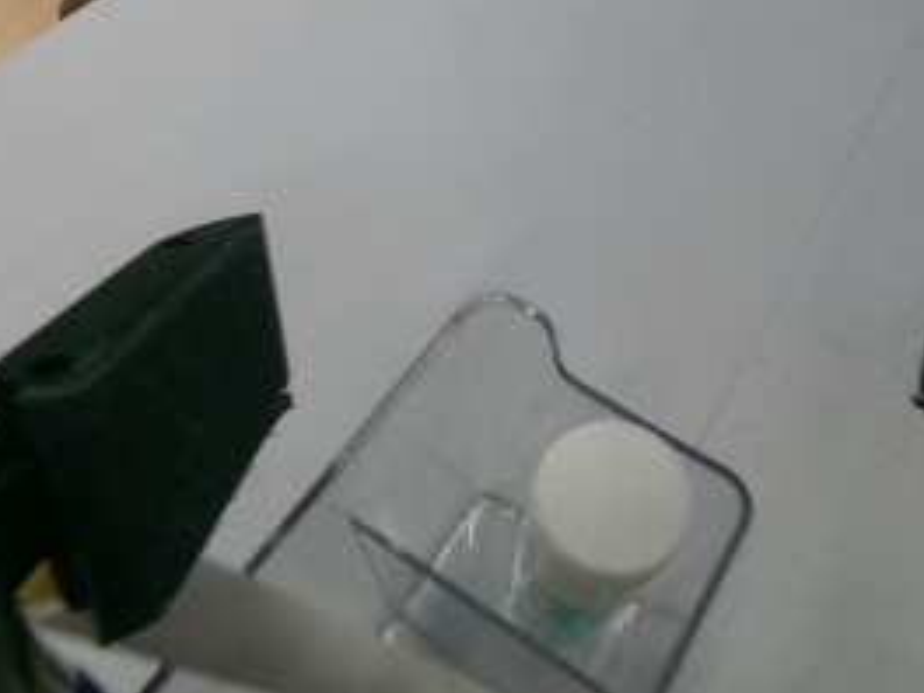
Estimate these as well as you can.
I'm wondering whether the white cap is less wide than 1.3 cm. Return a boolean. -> False
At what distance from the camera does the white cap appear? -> Somewhere near 12.2 cm.
